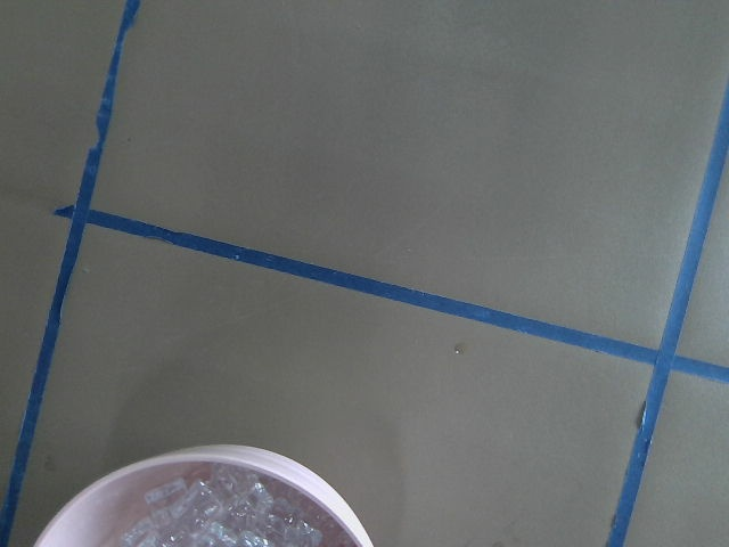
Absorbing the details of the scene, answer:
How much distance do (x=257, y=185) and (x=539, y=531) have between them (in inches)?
11.64

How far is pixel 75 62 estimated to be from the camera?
14.22 inches

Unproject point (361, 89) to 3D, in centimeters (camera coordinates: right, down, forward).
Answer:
(-0.3, -12.1, 35.1)

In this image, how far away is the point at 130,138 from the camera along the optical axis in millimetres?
359

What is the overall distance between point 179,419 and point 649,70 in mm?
388

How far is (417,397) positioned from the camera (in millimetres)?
350

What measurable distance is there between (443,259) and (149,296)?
20.1 cm

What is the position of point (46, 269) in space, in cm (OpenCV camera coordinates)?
(-22.1, -0.2, 36.3)

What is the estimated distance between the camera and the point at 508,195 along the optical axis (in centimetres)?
34.6

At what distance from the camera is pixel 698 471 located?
34.0cm

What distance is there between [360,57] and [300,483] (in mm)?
265

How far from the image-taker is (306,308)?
0.35 metres

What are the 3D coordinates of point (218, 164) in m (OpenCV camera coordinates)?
(-0.100, -0.072, 0.356)

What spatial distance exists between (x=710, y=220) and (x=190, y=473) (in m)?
0.36

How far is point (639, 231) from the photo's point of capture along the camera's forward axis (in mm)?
341

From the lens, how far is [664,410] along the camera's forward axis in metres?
0.34

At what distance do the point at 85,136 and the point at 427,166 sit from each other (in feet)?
0.77

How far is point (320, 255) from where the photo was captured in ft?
1.16
